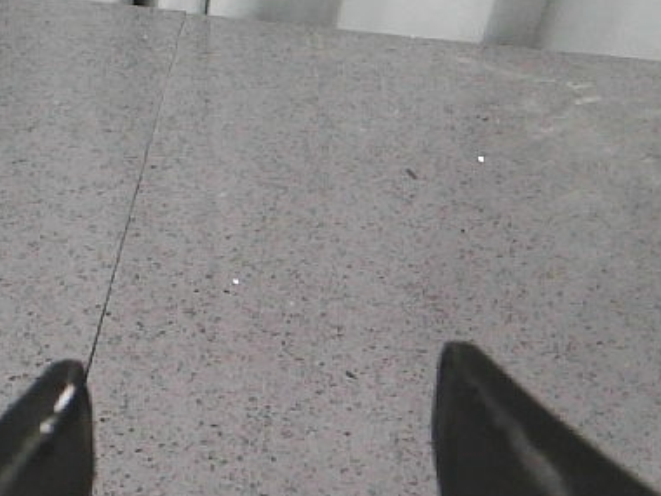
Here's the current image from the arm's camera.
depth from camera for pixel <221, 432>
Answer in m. 0.382
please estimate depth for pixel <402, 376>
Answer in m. 0.423
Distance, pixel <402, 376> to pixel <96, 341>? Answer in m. 0.148
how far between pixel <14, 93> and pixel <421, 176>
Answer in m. 0.275
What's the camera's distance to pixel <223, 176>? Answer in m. 0.520
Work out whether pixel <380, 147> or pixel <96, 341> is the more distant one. pixel <380, 147>
